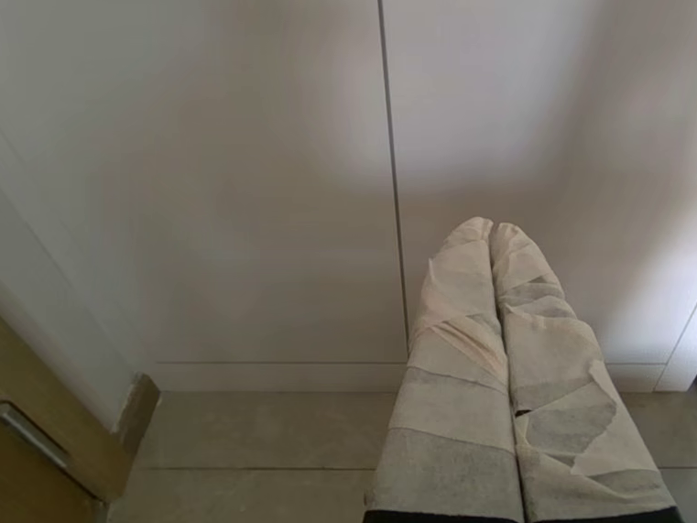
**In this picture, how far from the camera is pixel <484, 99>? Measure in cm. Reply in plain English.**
Pixel <484, 99> has a depth from the camera of 67.4 cm.

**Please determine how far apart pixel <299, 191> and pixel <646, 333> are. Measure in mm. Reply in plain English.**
A straight line from pixel <299, 191> to pixel <646, 333> would be 621 mm long.

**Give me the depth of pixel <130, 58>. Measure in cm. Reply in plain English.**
Measured from the camera, pixel <130, 58> is 67.4 cm away.

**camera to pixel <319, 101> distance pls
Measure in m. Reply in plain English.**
The camera sees pixel <319, 101> at a depth of 0.696 m.

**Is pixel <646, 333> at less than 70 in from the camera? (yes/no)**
yes

